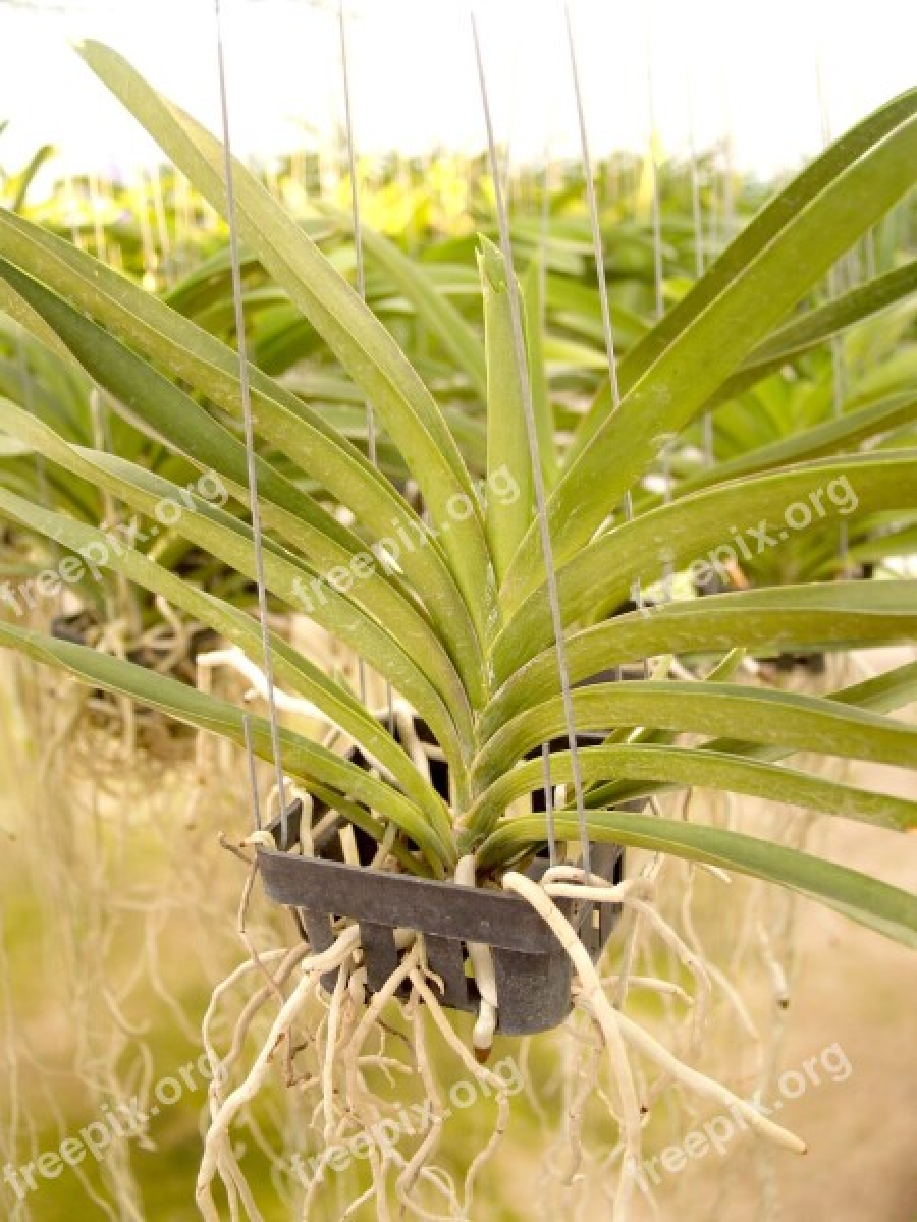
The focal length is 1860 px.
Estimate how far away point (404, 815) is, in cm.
55.9
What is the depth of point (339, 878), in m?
0.523
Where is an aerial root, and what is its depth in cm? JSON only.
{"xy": [626, 1027], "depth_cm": 50.8}
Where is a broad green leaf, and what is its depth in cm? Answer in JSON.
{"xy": [506, 414], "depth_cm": 58.9}
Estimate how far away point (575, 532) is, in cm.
55.4
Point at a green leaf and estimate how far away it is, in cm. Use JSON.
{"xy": [329, 322], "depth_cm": 56.5}
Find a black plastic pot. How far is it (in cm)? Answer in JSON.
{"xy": [441, 923], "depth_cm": 51.6}
